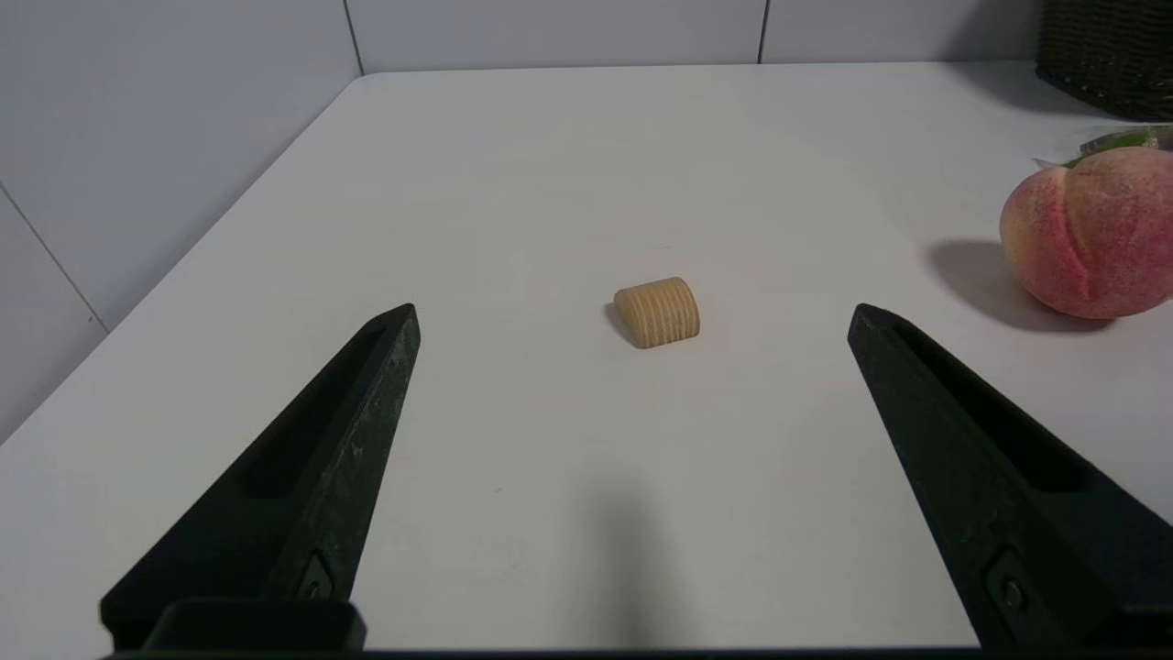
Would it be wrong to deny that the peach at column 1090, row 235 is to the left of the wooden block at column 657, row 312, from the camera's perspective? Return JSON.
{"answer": "no"}
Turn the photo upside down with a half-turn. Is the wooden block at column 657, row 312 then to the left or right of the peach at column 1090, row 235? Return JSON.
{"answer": "right"}
